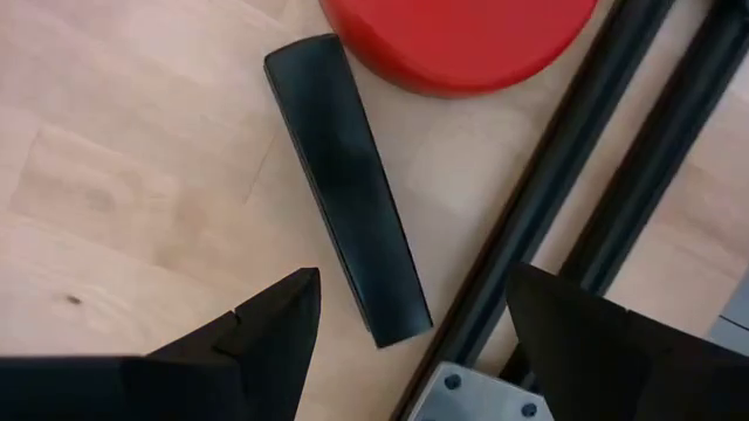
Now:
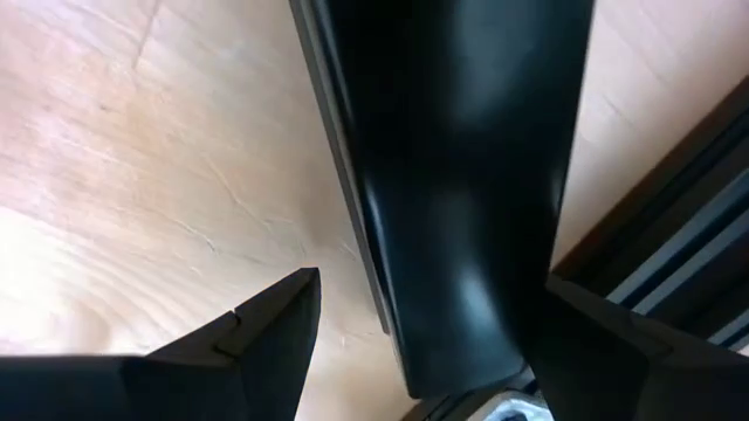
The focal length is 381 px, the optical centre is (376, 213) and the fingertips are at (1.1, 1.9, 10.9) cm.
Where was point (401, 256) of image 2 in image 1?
[354, 252]
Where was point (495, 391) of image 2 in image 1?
[439, 362]
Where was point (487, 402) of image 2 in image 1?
[435, 370]
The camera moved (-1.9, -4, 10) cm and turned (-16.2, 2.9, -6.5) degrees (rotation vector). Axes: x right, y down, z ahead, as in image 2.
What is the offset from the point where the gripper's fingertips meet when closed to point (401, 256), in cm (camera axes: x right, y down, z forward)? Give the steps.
In image 1: (354, 252)
Lens distortion: small
Corrected for the turn = (354, 252) rotated by (16.2, -2.9, 6.5) degrees = (336, 140)
Parallax in y = 140 - 256 = -116 px
Pixels from centre = 140 - 213 = -73 px
Depth = (focal length · move down - pixels from centre · move ahead) / parallax = (381 · (-4) - (-73) · 10) / (-116) = (-1524 - (-730)) / (-116) = -794 / (-116) = 6.8 cm
Right of the camera = (x - centre x) · depth / focal length = (401 - 376) · 6.8 / 381 = 0.4 cm
Down from the camera = (y - centre y) · depth / focal length = (256 - 213) · 6.8 / 381 = 0.8 cm
Offset = (right, down, depth) - fingertips = (0.4, 0.8, 6.8) - (1.1, 1.9, 10.9) = (-0.7, -1.1, -4.1) cm
Between the fingers? no
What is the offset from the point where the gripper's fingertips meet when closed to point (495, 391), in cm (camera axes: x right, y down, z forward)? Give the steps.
In image 1: (439, 362)
Lens distortion: small
Corrected for the turn = (439, 362) rotated by (16.2, -2.9, 6.5) degrees = (406, 252)
Parallax in y = 252 - 391 = -139 px
Pixels from centre = 252 - 213 = 39 px
Depth = (focal length · move down - pixels from centre · move ahead) / parallax = (381 · (-4) - 39 · 10) / (-139) = (-1524 - 390) / (-139) = -1914 / (-139) = 13.8 cm
Right of the camera = (x - centre x) · depth / focal length = (495 - 376) · 13.8 / 381 = 4.3 cm
Down from the camera = (y - centre y) · depth / focal length = (391 - 213) · 13.8 / 381 = 6.4 cm
Offset = (right, down, depth) - fingertips = (4.3, 6.4, 13.8) - (1.1, 1.9, 10.9) = (3.2, 4.5, 2.9) cm
Between the fingers? no
